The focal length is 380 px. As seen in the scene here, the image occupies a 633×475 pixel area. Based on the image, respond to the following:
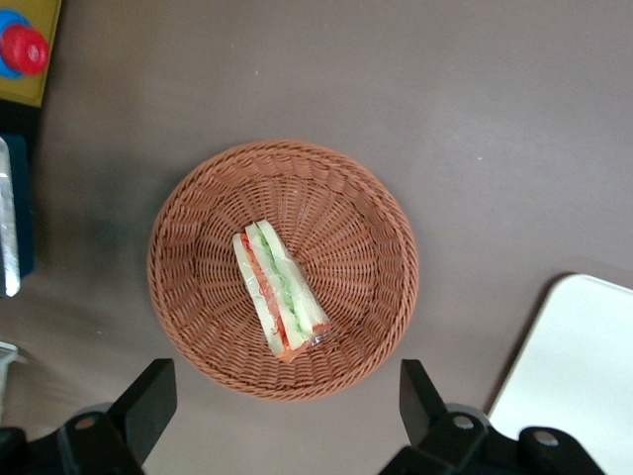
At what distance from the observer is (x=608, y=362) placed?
1.565 feet

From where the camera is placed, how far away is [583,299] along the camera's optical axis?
45.9cm

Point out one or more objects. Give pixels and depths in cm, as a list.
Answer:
- round reddish-brown wicker basket (198,208): 42.3 cm
- sandwich (277,293): 37.2 cm
- cream-beige tray (583,376): 48.1 cm
- red stop button (25,49): 35.2 cm

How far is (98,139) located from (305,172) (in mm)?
244

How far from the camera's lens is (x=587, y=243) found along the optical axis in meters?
0.449

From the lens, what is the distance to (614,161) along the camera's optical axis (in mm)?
428

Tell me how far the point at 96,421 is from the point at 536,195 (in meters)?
0.468

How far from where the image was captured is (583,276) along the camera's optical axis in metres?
0.451

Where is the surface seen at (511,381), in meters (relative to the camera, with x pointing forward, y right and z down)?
(0.484, 0.245, 0.176)

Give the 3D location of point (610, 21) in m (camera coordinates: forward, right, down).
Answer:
(0.398, 0.302, -0.230)

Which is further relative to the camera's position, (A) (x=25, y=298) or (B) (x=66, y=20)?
(A) (x=25, y=298)

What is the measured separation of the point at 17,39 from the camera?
0.345 metres

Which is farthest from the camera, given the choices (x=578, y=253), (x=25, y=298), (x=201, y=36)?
(x=25, y=298)

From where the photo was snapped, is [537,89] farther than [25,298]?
No

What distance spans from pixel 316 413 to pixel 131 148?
40.3 centimetres

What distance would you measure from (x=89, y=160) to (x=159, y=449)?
394 mm

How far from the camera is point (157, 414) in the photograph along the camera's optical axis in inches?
5.20

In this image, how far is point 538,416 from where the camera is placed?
0.494 meters
